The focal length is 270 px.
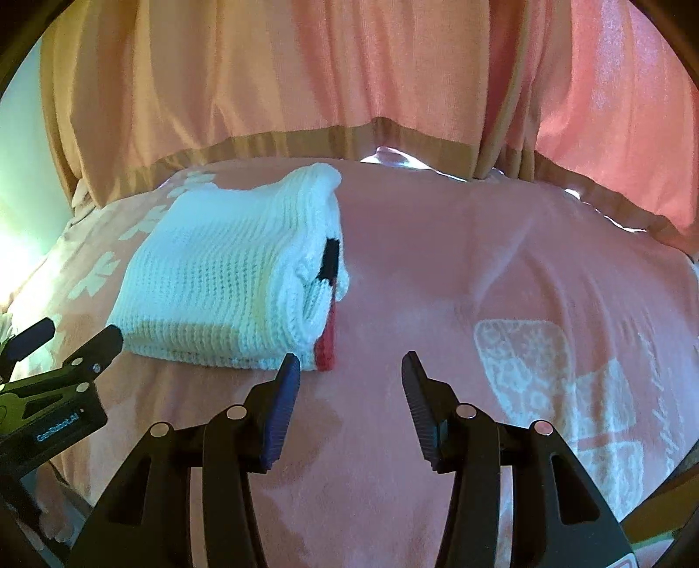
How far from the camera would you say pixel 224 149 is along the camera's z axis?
1.569ft

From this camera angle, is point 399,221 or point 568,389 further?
point 399,221

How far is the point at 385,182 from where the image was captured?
0.42 meters

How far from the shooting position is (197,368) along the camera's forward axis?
18.3 centimetres

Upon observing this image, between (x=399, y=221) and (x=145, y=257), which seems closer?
(x=145, y=257)

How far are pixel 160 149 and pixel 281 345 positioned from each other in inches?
22.80

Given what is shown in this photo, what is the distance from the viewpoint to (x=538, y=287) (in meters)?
0.25

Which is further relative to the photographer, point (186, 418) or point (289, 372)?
point (186, 418)

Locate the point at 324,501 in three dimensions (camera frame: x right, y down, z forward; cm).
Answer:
(-1.5, 12.4, 12.4)

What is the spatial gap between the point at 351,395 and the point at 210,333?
106 millimetres

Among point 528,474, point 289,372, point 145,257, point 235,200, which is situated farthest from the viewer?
point 235,200

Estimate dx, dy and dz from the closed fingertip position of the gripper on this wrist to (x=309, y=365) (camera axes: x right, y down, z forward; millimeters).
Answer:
(-30, 13, 51)

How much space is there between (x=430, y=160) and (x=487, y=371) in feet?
1.40

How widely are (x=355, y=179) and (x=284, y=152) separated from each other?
19.3 centimetres

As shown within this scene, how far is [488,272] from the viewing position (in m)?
0.27

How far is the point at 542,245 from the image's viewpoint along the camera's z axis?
309 mm

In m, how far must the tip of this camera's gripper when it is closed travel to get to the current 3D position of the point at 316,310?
0.05

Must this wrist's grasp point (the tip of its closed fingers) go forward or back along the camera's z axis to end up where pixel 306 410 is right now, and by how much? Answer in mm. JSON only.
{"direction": "forward", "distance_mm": 38}

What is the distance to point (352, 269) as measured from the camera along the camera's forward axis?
0.27 meters

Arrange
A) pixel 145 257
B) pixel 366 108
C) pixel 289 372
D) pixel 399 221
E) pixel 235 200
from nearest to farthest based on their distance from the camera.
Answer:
pixel 289 372, pixel 145 257, pixel 235 200, pixel 399 221, pixel 366 108

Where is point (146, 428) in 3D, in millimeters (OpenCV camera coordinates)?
(-156, 103, 140)

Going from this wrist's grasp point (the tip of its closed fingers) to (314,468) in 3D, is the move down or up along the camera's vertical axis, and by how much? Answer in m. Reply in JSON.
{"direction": "down", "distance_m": 0.072}

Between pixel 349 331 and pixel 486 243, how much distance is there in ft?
0.71

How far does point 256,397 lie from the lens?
8.2 centimetres

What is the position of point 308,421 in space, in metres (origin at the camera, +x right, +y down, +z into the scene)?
(-0.028, 0.085, 0.161)

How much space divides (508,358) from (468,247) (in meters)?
0.15

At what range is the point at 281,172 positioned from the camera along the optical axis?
45.6cm
